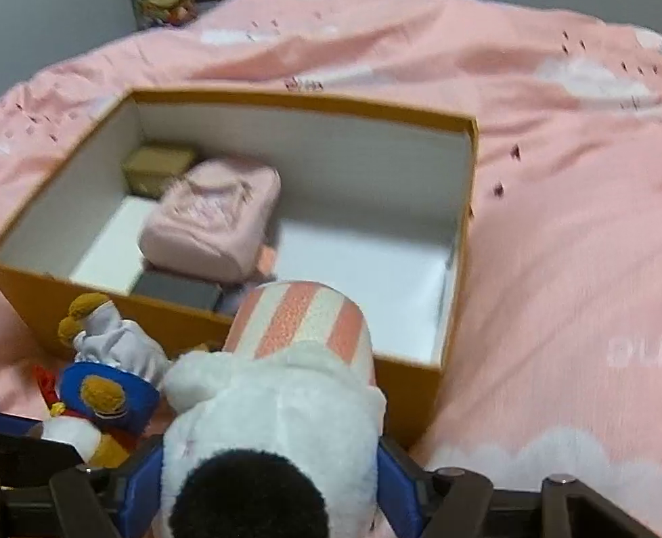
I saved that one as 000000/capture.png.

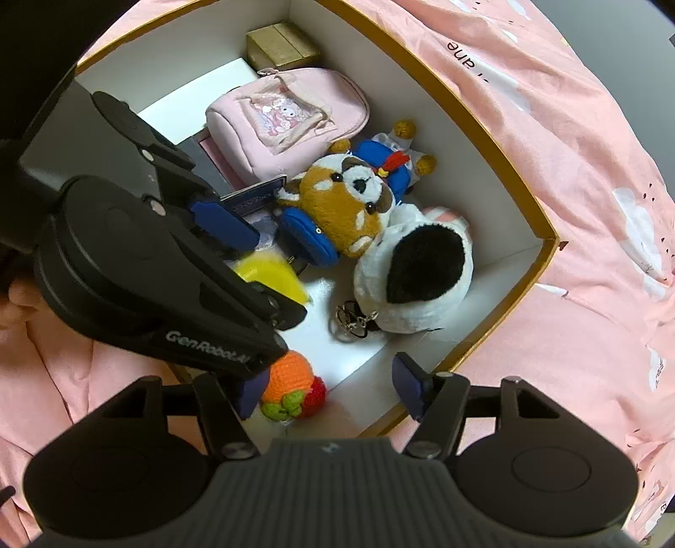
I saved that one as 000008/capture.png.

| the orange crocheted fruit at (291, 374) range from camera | 203 mm |
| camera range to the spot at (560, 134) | 316 mm |
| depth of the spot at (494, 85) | 325 mm |
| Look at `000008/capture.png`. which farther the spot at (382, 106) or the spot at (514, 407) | The spot at (382, 106) |
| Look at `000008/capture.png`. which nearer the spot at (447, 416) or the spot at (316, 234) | The spot at (447, 416) |
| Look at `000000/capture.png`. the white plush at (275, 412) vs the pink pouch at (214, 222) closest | The white plush |
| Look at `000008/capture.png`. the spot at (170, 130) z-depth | 219 mm |
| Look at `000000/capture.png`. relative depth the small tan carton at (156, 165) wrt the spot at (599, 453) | 248 mm |
